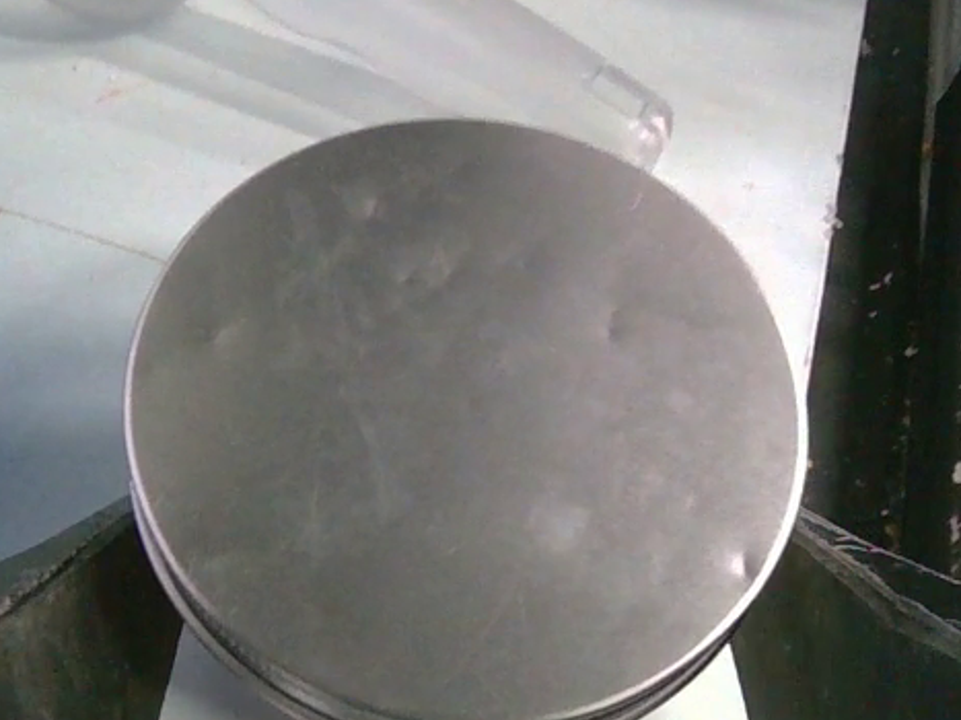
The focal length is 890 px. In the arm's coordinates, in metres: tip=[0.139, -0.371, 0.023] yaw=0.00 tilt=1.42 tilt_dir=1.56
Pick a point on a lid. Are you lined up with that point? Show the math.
Lid: pixel (464, 426)
Where the gripper would land if lowered vertically: (446, 495)
Gap right in the image ≈ 0.000 m
Gap up in the image ≈ -0.014 m, ignoring height (the point only appears above the landing spot because of the viewpoint)
Image right, in the arm's axes = (cos(yaw), sin(yaw)) = (cos(0.00), sin(0.00)) = (1.000, 0.000)
Image up, in the arm's axes = (-sin(yaw), cos(yaw)) = (0.000, 1.000)
Move = gap right × image right + gap up × image up = 0.000 × (1.000, 0.000) + (-0.014) × (0.000, 1.000) = (0.000, -0.014) m
Target = tip + move = (0.139, -0.371) + (0.000, -0.014) = (0.139, -0.385) m
Distance to move = √(0.000² + (-0.014)²) = 0.014 m
Lined up (within 0.02 m)? 0.014 < 0.02, so yes
